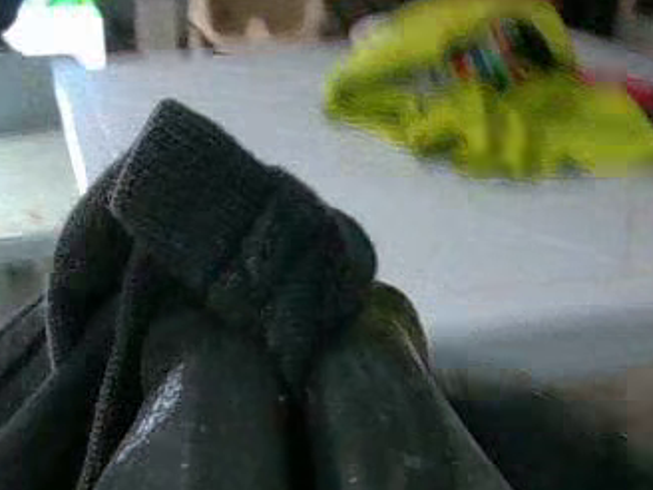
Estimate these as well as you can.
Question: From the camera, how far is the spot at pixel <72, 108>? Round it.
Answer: Maybe 33 in.

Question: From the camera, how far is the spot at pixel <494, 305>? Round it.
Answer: Maybe 18 in.

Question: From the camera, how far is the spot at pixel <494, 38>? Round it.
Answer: Maybe 30 in.

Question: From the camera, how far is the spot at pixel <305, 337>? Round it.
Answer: Maybe 3 in.

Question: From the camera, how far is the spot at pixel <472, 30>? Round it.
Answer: Maybe 30 in.

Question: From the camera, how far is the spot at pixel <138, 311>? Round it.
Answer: Maybe 3 in.

